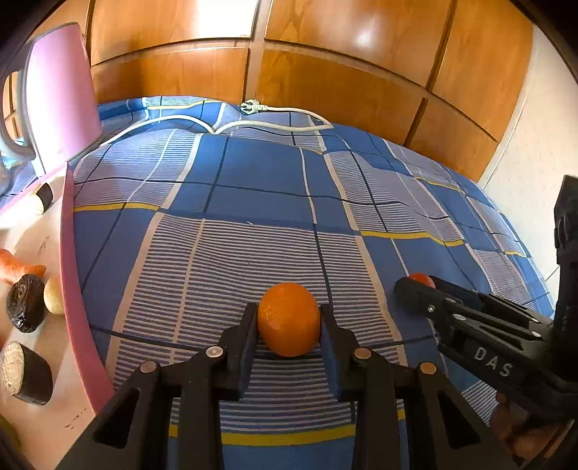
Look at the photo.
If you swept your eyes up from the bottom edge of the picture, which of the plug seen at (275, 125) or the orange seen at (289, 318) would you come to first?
the orange
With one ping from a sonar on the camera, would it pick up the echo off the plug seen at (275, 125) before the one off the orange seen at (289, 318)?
no
